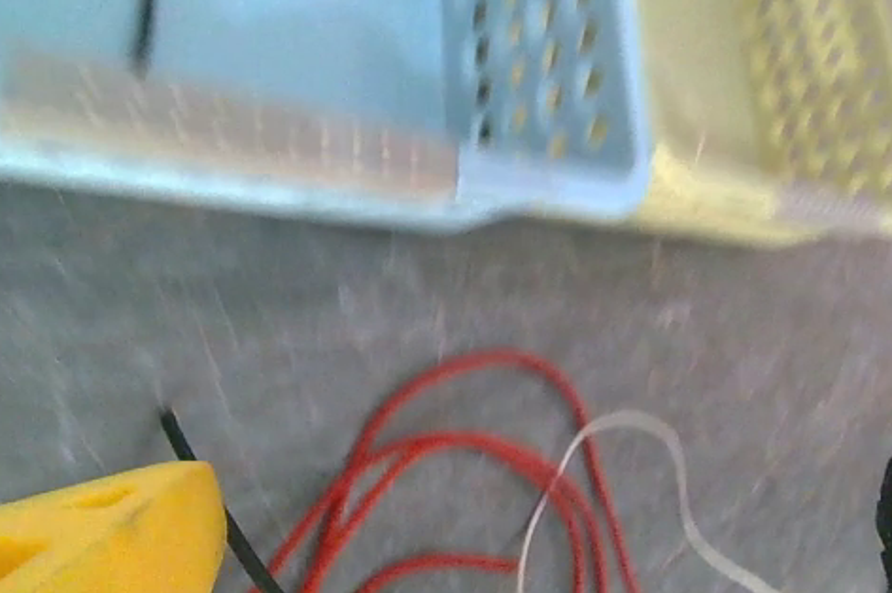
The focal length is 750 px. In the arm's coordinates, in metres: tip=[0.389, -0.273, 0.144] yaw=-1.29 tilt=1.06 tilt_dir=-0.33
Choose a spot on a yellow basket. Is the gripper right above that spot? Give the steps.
Yellow basket: at (787, 129)
Spot straight below the gripper: (178, 493)
Error right in the image ~ 0.277 m
Error up in the image ~ 0.182 m
Image right, in the arm's axes = (cos(yaw), sin(yaw)) = (cos(-1.29), sin(-1.29)) = (0.277, -0.961)
Image up, in the arm's axes = (-sin(yaw), cos(yaw)) = (0.961, 0.277)
Move = error right * image right + error up * image up = 0.277 * (0.277, -0.961) + 0.182 * (0.961, 0.277) = (0.252, -0.216) m
Goal = tip + move = (0.389, -0.273) + (0.252, -0.216) = (0.641, -0.489) m
Length of the move = sqrt(0.252**2 + (-0.216)**2) = 0.332 m
Lined up (within 0.02 m)? 0.332 >= 0.02, so no
